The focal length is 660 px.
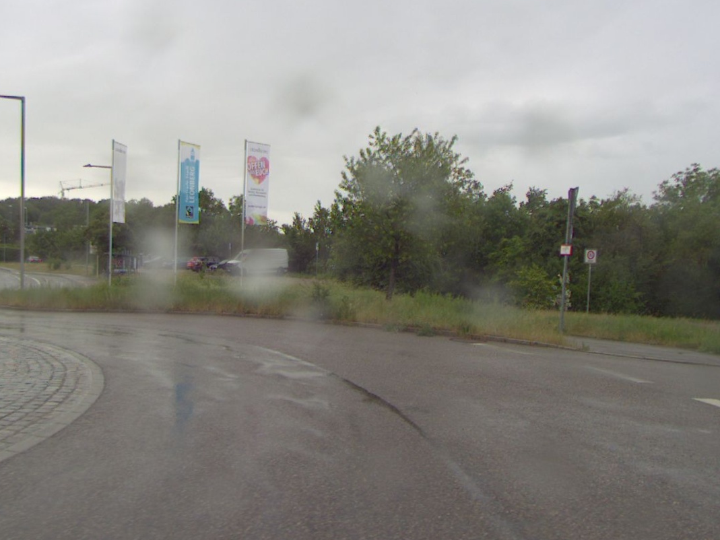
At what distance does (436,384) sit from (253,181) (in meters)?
26.8

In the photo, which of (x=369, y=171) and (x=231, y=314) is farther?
(x=369, y=171)

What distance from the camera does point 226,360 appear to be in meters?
9.55

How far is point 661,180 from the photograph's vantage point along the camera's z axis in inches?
2486

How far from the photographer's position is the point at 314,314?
698 inches

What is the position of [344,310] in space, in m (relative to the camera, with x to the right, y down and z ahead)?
(-0.44, 1.01, 17.33)

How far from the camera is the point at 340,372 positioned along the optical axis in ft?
29.6

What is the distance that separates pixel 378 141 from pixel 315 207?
36.6 m

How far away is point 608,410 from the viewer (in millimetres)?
7457

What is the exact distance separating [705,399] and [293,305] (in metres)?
12.0

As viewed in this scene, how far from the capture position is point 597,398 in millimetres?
7975

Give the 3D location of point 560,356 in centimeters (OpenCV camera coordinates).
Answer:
(312, 132, 1107)

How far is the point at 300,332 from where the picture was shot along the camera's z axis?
13.2 metres

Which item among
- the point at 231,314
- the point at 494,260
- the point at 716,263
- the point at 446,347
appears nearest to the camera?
the point at 446,347

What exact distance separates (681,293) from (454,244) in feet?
54.3

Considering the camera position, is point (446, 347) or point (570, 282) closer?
point (446, 347)

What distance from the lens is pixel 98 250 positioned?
68.1 meters

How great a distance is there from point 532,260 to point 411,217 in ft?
57.8

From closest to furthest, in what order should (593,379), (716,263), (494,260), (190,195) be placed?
(593,379)
(190,195)
(716,263)
(494,260)

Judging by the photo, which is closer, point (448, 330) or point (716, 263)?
point (448, 330)

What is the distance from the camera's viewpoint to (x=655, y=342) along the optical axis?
15.4 m

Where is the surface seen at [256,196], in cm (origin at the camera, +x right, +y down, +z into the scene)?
(-536, -367, 3387)

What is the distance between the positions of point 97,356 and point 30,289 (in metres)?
16.3
